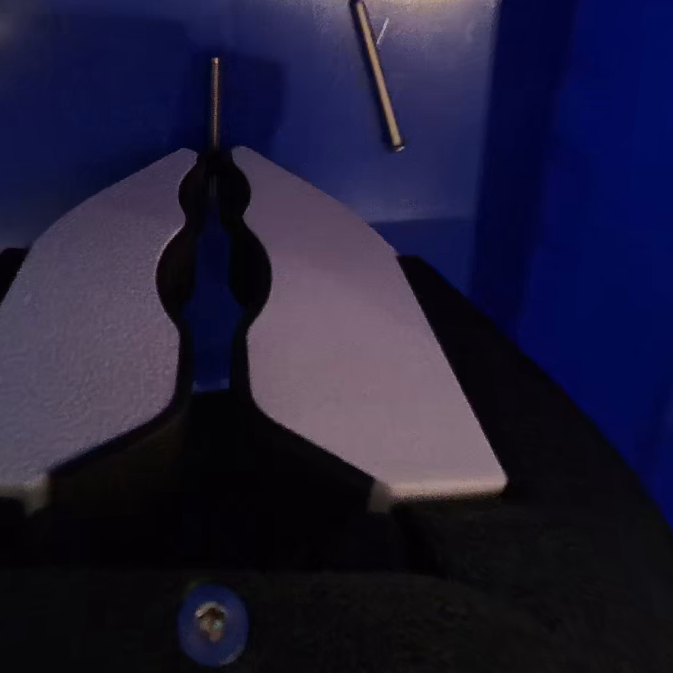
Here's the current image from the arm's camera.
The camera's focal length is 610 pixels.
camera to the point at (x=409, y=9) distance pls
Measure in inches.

4.9

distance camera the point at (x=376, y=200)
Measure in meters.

0.155

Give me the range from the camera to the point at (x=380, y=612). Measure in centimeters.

5.8

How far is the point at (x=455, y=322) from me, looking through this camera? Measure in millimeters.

91

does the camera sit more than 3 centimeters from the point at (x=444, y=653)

Yes

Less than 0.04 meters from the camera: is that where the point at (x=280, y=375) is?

No

